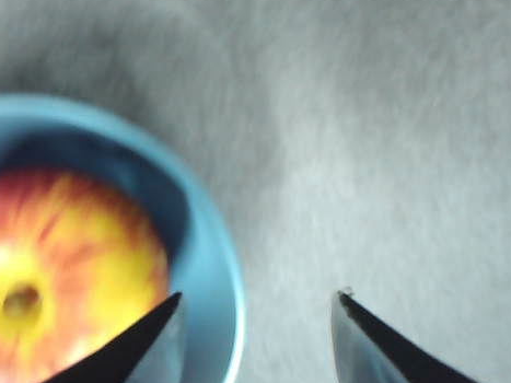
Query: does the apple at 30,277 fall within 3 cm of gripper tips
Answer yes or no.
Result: No.
